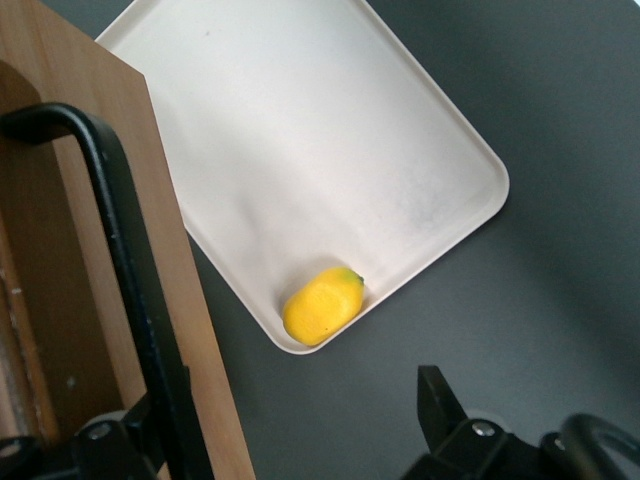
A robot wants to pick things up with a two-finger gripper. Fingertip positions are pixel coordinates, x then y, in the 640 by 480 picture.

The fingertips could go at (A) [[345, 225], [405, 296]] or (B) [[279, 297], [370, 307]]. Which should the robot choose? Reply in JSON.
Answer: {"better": "B", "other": "misses"}

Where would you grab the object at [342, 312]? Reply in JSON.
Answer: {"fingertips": [[302, 272], [350, 332]]}

